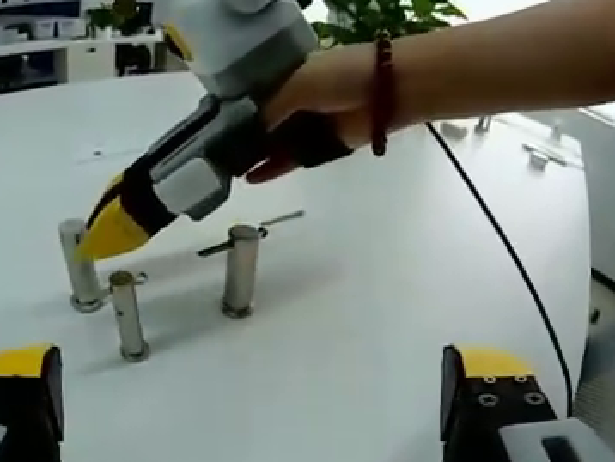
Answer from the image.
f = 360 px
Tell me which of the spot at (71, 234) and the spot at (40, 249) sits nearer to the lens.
spot at (71, 234)
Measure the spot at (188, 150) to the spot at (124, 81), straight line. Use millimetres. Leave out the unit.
906
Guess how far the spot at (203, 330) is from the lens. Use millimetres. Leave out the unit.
229
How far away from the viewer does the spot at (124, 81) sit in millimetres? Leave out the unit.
867
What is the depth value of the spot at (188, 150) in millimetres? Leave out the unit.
175
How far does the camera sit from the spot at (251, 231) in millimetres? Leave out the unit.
223
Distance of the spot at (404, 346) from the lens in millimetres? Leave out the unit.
249
